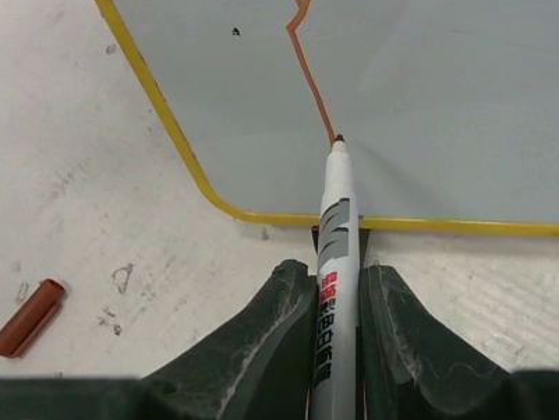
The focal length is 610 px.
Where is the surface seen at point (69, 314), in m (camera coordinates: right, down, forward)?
(-0.100, 0.050, 0.304)

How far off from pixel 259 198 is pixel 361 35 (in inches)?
3.53

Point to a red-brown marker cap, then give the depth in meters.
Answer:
[27, 317], 0.303 meters

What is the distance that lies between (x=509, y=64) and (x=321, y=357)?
4.09 inches

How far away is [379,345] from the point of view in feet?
0.296

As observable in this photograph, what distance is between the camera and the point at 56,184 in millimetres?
341

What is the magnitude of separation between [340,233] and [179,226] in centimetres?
16.1

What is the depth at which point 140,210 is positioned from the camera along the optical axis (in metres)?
0.311

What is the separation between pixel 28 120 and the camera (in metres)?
0.370

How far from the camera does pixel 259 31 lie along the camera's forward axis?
18.8 cm

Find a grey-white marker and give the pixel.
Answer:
(335, 233)

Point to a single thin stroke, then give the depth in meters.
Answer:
(311,81), 0.195 meters

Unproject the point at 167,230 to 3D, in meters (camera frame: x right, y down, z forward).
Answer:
(-0.052, 0.010, 0.299)

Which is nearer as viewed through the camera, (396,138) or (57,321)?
(396,138)

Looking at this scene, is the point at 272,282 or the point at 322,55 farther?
the point at 322,55

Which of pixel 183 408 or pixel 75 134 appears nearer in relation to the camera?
pixel 183 408

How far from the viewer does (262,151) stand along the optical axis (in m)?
0.226

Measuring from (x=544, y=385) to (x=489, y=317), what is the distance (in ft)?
0.661

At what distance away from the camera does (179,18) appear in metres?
0.194

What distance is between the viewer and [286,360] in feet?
0.287
